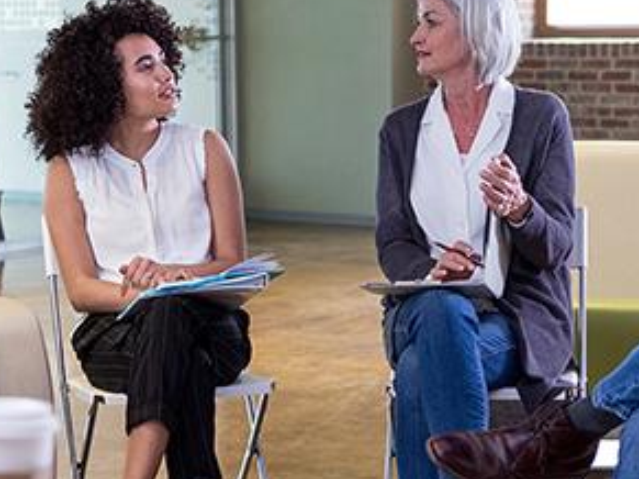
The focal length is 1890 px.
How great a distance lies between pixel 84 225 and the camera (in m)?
4.03

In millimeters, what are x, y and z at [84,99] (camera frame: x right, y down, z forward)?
(-507, -300, 4086)

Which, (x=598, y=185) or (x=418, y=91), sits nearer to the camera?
(x=598, y=185)

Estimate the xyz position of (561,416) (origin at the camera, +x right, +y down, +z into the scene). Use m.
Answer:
(0.44, 0.32, 3.44)

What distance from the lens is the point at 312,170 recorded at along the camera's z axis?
11125 mm

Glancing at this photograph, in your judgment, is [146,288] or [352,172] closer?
[146,288]

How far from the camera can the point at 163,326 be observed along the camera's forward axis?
3733 millimetres

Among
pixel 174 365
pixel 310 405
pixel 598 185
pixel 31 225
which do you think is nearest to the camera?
pixel 174 365

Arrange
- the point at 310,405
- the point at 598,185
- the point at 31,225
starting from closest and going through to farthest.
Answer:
1. the point at 598,185
2. the point at 310,405
3. the point at 31,225

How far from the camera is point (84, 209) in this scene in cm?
404

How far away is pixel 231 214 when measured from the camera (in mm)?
4093

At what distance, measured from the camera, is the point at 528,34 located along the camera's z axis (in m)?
10.7

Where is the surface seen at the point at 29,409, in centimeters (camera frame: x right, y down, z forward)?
(-24, 14, 158)

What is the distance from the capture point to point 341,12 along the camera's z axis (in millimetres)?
10917

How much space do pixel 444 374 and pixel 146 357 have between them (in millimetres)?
595

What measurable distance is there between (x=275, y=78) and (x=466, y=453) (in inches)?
312

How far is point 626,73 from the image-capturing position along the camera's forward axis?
10.4 m

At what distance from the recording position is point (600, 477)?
4971 millimetres

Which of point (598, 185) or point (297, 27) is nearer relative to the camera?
point (598, 185)

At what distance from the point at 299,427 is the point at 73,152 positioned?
170cm

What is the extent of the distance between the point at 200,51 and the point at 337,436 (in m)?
5.81

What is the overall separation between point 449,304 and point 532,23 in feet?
23.8

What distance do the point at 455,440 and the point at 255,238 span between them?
720 cm
